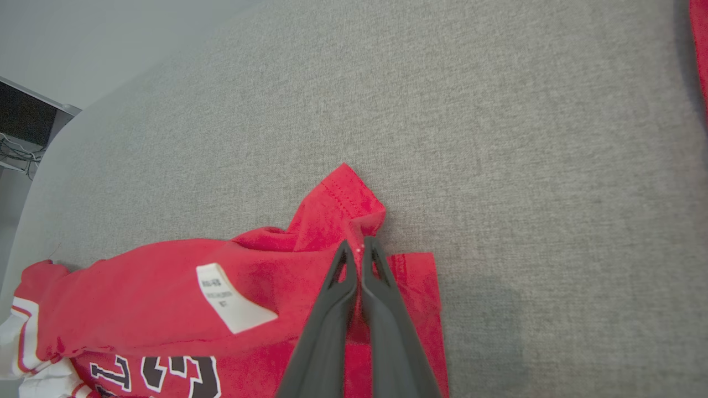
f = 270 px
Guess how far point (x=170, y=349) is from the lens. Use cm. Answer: 16.3 centimeters
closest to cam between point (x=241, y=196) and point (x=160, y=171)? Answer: point (x=241, y=196)
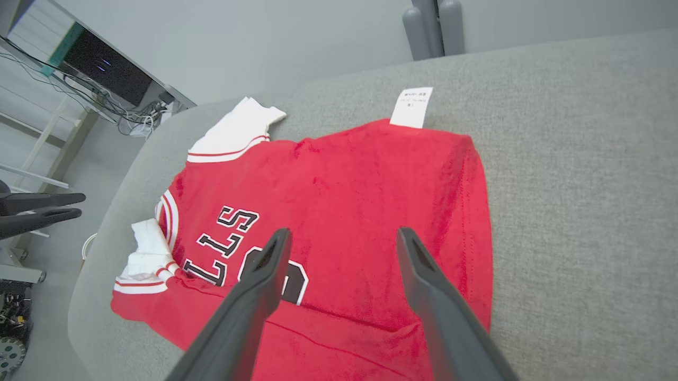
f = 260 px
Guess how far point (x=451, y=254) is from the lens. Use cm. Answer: 17.5 centimeters
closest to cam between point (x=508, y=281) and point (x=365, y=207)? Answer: point (x=508, y=281)
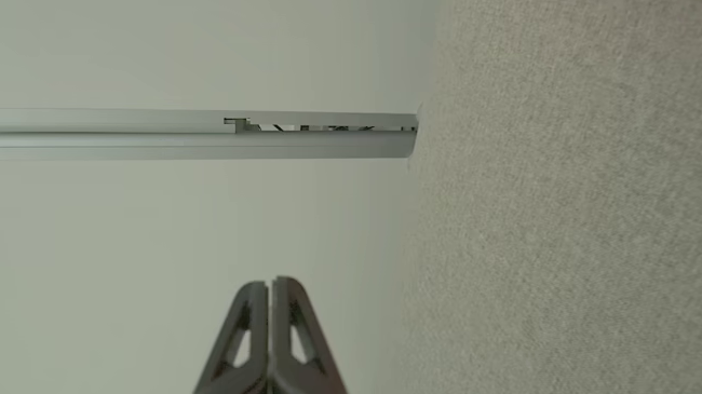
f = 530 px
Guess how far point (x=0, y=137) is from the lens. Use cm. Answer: 44.6 centimeters
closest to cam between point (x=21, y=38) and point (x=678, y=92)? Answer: point (x=678, y=92)
